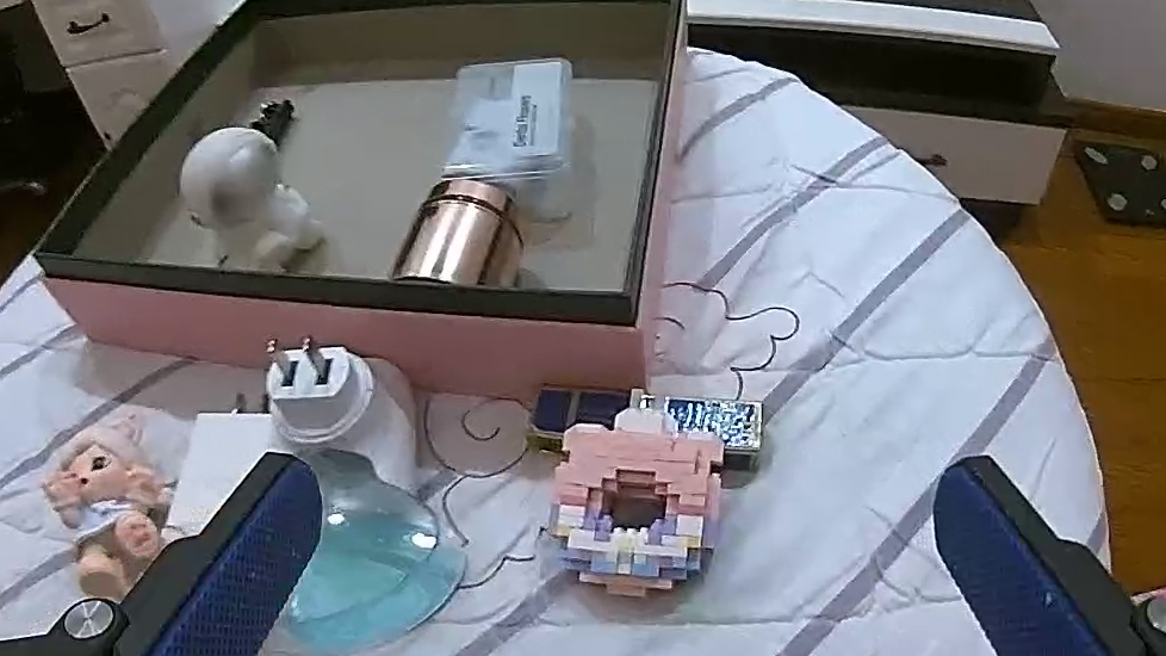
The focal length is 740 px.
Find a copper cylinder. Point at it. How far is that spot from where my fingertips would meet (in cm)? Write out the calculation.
Where the fingertips would meet: at (628, 457), depth ≈ 12.9 cm
Copper cylinder: at (467, 241), depth ≈ 27.0 cm
Forward = object depth - fingertip depth = 27.0 - 12.9 = 14.1 cm
Right of the fingertips ≈ -5.9 cm
Down from the fingertips ≈ -4.1 cm
Straight-line distance = √(forward² + right² + down²) = √(14.1² + (-5.9)² + (-4.1)²) = 15.8 cm
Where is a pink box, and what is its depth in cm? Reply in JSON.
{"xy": [368, 63], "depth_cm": 43.6}
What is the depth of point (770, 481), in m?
0.238
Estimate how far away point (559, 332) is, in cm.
23.8
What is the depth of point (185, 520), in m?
0.216
